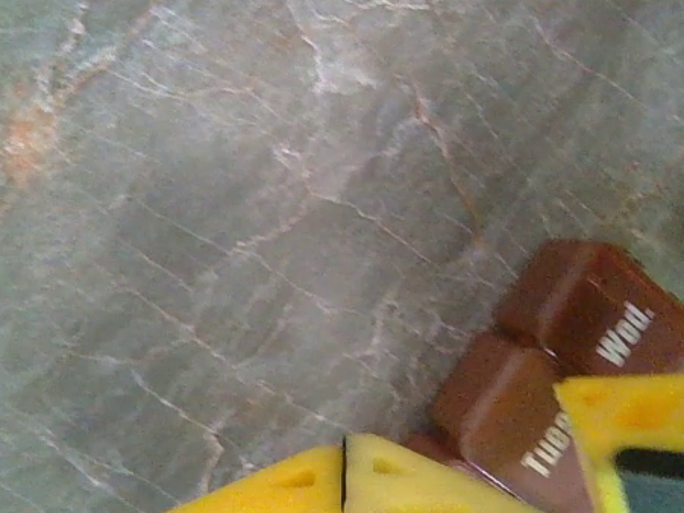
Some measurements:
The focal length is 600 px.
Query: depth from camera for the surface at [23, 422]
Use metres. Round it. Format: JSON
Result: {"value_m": 0.12}
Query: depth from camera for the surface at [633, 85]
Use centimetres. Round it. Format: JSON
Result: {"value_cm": 15}
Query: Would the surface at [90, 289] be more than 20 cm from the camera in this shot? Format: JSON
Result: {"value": false}
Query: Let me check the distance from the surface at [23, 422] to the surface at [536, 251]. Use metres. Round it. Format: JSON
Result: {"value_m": 0.12}
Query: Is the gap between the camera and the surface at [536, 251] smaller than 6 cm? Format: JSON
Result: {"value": false}
